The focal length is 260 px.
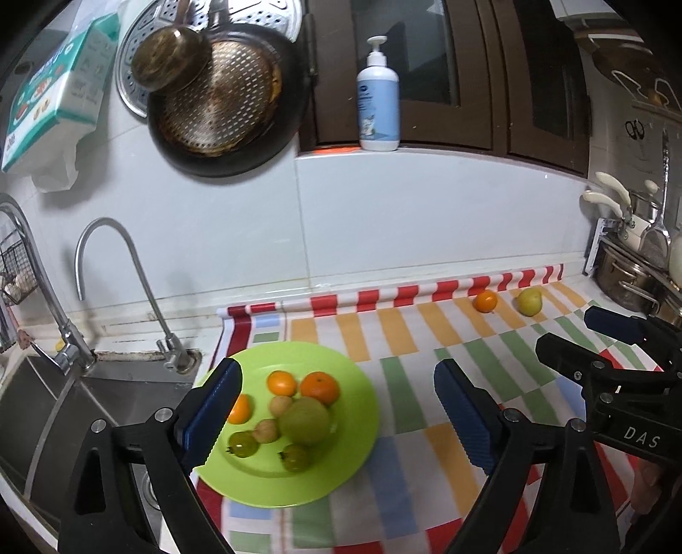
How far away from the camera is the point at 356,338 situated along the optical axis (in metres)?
0.38

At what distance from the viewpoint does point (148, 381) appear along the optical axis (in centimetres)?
32.5

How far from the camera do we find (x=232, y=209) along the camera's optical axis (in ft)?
1.12

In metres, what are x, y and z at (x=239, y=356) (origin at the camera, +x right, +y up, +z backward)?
(-0.133, -0.090, -0.327)

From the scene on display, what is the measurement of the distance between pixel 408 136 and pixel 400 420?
0.42 metres

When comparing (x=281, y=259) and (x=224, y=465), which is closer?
(x=224, y=465)

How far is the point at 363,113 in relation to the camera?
312 mm

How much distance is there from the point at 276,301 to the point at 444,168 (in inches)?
13.17

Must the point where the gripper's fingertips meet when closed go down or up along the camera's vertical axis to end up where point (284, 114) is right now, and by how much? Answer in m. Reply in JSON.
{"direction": "up", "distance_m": 0.245}

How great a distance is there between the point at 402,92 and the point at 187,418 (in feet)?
1.61

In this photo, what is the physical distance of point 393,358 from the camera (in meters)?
0.34

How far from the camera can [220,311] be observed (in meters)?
0.39

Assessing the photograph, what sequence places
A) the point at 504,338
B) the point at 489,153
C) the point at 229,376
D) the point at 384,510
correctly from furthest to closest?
the point at 489,153
the point at 504,338
the point at 384,510
the point at 229,376

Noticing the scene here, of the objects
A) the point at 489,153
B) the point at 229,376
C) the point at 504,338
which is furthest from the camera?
the point at 489,153

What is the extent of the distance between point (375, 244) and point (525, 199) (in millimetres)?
315

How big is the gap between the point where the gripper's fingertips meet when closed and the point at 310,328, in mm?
277

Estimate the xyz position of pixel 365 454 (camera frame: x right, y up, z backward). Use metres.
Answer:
(0.025, -0.151, -0.207)

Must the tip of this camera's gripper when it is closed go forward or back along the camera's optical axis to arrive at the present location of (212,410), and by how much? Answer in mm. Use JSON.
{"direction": "back", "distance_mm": 52}

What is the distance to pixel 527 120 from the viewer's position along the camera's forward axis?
354 millimetres

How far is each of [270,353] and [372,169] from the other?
0.949ft

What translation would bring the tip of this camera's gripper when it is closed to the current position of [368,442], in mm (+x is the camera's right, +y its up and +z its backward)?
(30, -110, -87)

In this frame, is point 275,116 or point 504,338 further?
point 504,338

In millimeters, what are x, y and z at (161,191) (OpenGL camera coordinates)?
(-264, 147, -306)

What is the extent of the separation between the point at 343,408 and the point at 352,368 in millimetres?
52

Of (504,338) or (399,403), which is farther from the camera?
(504,338)

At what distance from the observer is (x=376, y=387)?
0.973 ft

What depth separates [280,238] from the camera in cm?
37.5
